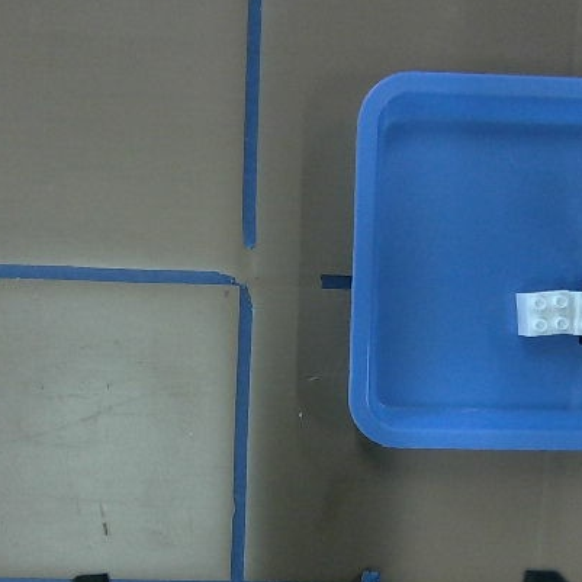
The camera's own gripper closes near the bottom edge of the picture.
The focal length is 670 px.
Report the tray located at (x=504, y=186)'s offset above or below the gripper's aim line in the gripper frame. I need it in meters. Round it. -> up by 0.13 meters
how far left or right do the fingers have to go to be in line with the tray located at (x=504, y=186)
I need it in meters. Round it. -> right by 0.16 meters
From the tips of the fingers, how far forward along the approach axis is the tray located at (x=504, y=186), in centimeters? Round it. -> 36 centimeters
